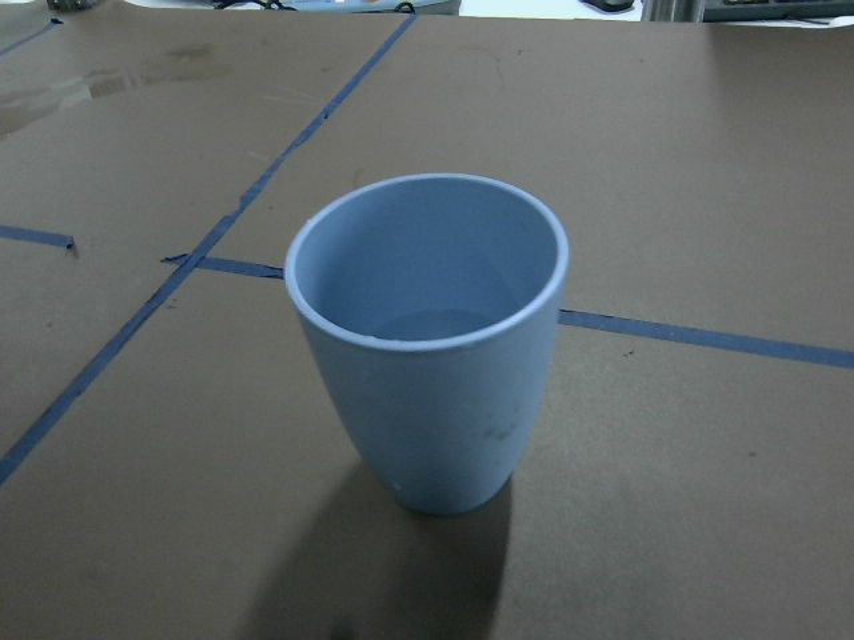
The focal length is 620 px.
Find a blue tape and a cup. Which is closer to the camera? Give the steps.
Blue tape: at (191, 260), depth ~ 35.3 cm
Cup: at (424, 279), depth ~ 22.5 cm
Depths: 22.5 < 35.3
Answer: cup
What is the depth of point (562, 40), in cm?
54.6
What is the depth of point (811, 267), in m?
0.311
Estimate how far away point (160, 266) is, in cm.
35.1
